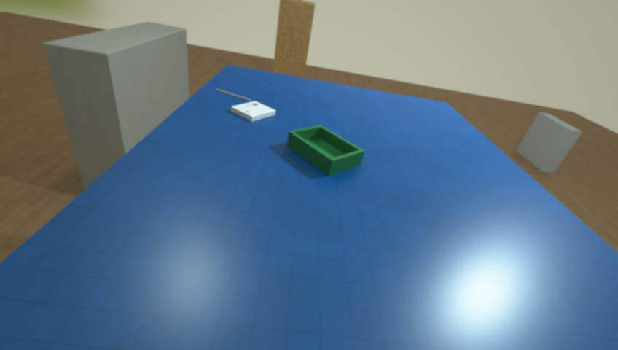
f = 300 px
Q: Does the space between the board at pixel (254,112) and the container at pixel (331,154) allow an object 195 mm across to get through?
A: No
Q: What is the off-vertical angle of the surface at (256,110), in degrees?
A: 89 deg
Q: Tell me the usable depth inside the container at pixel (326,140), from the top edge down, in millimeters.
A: 19 mm
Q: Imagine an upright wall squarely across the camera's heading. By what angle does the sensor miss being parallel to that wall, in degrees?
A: 32 deg
